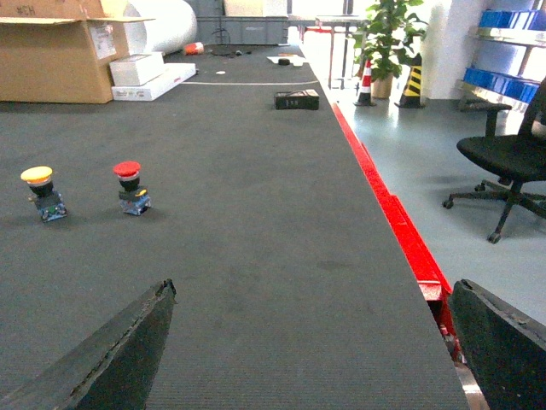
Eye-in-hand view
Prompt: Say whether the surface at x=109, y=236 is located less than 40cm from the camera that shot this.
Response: No.

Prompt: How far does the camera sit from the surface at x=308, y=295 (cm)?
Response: It's roughly 39.9cm from the lens.

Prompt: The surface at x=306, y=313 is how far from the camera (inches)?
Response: The camera is 14.8in from the surface at x=306, y=313.

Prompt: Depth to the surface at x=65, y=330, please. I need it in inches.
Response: Approximately 13.8in.

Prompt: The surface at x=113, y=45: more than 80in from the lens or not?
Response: No.

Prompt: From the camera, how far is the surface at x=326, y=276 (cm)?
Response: 42.6cm from the camera.

